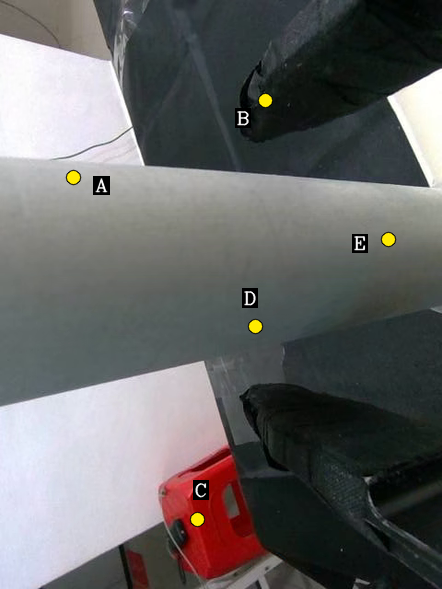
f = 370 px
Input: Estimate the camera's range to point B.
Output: 8 centimeters
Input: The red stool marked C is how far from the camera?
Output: 91 centimeters
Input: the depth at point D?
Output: 8 centimeters
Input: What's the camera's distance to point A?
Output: 6 centimeters
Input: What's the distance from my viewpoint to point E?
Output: 9 centimeters
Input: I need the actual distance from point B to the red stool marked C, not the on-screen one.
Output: 102 centimeters
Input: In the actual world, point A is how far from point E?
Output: 7 centimeters
